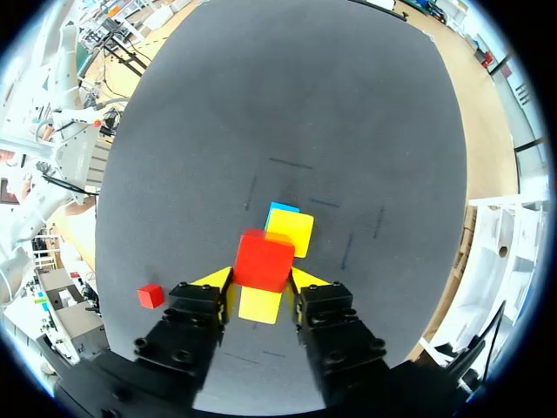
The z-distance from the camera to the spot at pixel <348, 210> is 7.9 inches.
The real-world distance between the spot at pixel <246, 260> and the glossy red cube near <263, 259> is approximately 0.4 inches.
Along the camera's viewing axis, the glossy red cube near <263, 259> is 3.8 inches out.
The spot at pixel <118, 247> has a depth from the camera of 10.2 inches.
